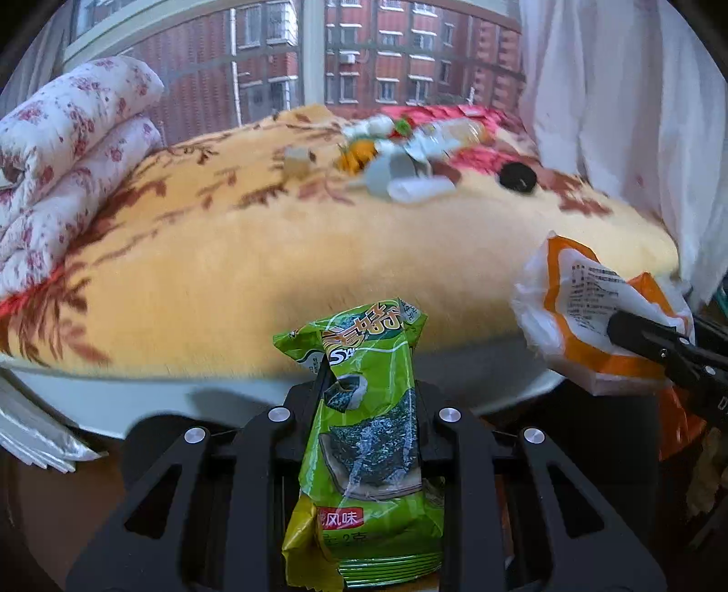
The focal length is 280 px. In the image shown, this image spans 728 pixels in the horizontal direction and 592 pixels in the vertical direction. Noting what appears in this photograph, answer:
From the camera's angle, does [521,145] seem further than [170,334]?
Yes

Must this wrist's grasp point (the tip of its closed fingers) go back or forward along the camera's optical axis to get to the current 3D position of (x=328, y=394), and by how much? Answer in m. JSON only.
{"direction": "back", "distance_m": 0.047}

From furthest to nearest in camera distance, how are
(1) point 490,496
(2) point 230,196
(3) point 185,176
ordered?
1. (3) point 185,176
2. (2) point 230,196
3. (1) point 490,496

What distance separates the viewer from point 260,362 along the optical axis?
0.595 ft

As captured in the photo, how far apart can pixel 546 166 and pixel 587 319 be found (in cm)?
58.2

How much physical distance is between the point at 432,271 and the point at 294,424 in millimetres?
158

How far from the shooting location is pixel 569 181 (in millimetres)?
474

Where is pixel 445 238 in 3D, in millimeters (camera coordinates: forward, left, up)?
(230, -68, 49)

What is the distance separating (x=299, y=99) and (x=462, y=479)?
0.859 meters

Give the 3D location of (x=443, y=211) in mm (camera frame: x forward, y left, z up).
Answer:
(267, -79, 85)

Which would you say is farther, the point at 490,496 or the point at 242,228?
the point at 242,228

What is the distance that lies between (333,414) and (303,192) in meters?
0.308

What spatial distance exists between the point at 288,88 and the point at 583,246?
85.0 centimetres

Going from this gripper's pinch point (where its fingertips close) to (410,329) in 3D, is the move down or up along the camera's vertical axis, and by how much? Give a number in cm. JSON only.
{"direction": "up", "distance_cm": 2.1}

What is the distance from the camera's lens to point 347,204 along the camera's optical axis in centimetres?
28.3

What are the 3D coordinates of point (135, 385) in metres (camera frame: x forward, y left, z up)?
(0.215, 0.251, -0.098)

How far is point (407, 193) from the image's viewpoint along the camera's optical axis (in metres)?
0.277

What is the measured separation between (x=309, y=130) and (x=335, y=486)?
2.072ft

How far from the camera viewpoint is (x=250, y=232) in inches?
9.26

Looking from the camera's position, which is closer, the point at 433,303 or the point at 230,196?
the point at 433,303

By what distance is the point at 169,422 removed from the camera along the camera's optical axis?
170mm

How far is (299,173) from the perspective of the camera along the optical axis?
35.4 centimetres

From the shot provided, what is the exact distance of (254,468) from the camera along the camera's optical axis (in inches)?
2.14

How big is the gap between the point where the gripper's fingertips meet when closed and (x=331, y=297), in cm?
7.2

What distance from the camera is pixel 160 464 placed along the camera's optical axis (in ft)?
0.160

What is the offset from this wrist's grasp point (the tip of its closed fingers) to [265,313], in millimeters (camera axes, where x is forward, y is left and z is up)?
(52, 68, 22)

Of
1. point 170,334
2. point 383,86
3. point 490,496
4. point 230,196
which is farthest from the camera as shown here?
point 383,86
